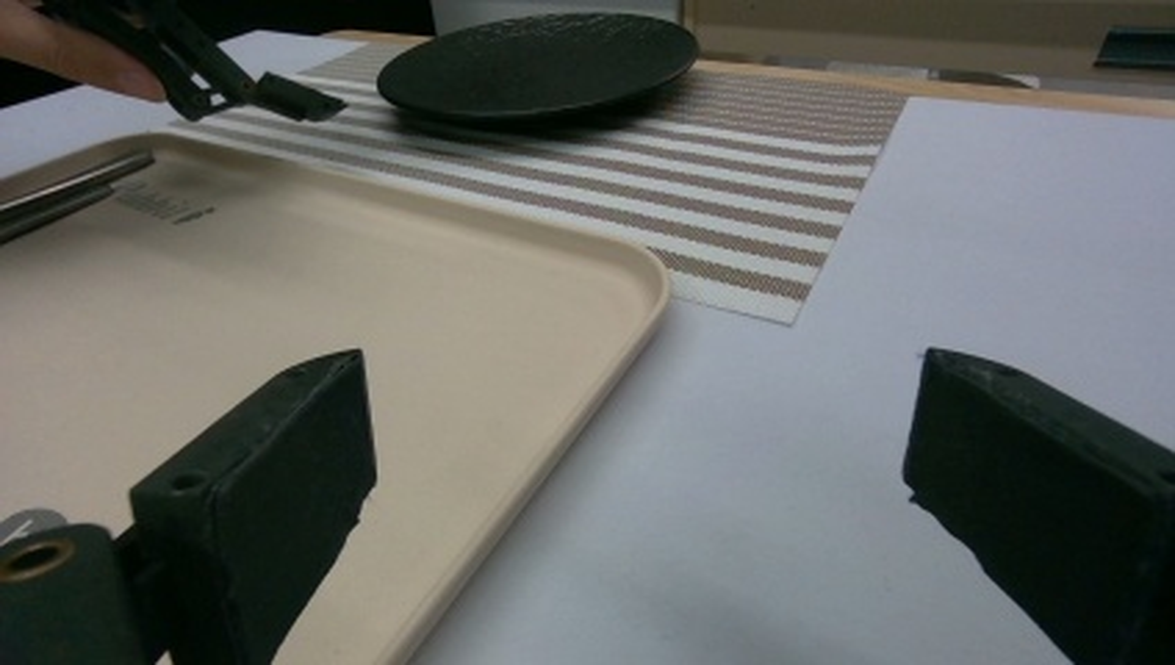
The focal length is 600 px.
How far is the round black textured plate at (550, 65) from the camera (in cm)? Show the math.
True size ~ 20.0 cm
Opposite edges: (381, 89), (696, 44)
Apparent size = sqrt((696 - 381)**2 + (89 - 44)**2) = 318 px
Distance = focal length * true size / apparent size = 600 * 20.0 / 318 = 37.7 cm
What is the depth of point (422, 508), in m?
0.16
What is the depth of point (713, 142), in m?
0.32
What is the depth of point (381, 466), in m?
0.17
